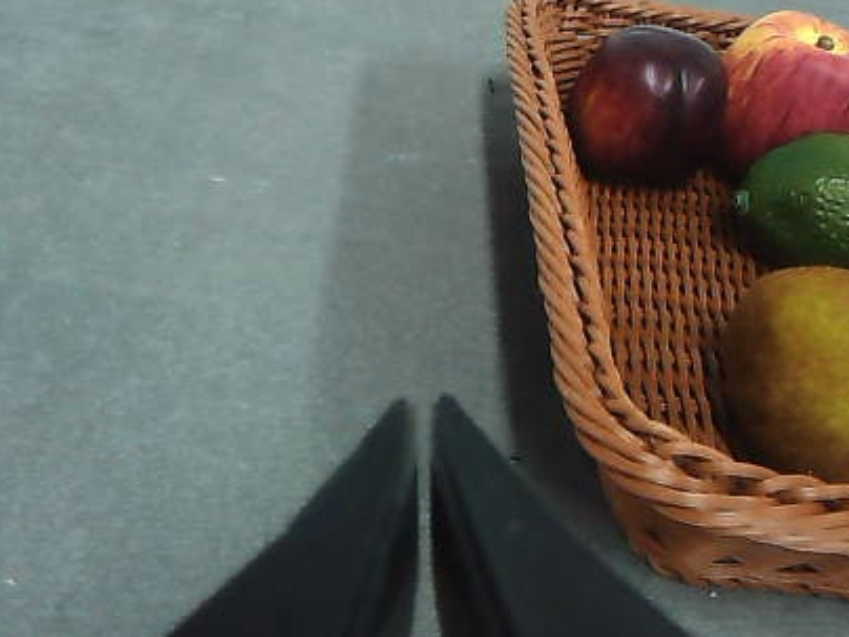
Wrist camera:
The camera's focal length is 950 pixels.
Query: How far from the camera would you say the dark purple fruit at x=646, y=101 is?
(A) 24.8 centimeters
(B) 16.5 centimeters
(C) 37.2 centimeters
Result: (C)
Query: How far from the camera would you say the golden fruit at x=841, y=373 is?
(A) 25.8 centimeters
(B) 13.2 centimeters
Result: (A)
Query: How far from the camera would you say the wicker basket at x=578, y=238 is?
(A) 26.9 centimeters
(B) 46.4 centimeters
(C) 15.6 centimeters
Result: (A)
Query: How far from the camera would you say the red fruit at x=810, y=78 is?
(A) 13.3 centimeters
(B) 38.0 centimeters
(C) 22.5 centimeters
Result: (B)
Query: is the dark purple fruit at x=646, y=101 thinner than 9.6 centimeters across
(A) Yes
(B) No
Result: (A)
